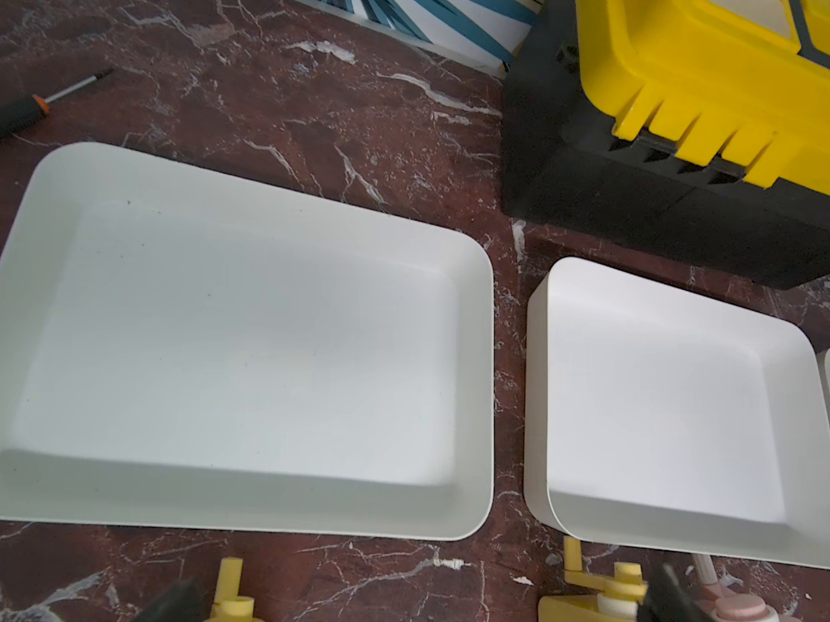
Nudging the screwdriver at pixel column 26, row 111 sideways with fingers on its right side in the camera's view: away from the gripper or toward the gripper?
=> away from the gripper
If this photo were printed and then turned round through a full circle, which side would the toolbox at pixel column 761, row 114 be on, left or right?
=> right
